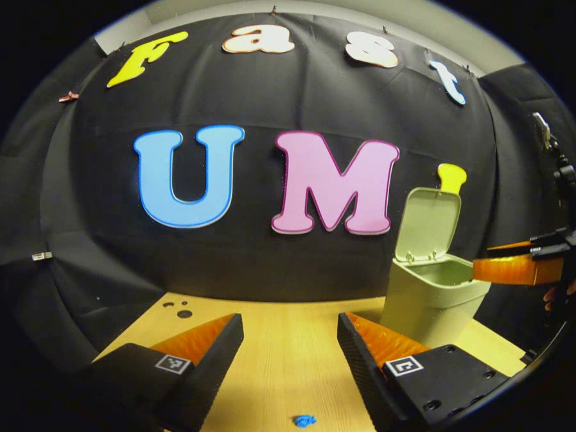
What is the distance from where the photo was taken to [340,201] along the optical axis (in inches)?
21.36

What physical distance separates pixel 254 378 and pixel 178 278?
0.433 m

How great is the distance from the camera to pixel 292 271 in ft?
1.944

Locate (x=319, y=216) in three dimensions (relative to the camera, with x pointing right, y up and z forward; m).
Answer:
(0.085, 0.000, 0.551)

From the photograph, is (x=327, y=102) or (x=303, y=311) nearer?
(x=327, y=102)

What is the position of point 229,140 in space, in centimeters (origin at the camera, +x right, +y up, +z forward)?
(-14.9, 22.0, 48.2)

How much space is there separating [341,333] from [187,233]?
528 mm

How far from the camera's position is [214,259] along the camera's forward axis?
0.567 metres

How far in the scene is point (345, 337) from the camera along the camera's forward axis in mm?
108

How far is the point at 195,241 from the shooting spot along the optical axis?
1.782ft

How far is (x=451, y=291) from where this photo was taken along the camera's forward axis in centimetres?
24.0

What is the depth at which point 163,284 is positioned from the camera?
59.3 centimetres

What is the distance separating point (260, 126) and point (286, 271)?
0.471 metres

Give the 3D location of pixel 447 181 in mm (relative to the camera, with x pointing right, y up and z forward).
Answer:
(548, 142, 548)

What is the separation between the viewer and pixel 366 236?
0.578m

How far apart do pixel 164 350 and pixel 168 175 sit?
0.521 meters

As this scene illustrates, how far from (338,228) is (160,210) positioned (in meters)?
0.500

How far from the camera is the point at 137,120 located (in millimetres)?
435

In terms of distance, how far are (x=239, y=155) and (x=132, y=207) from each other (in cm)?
36.2
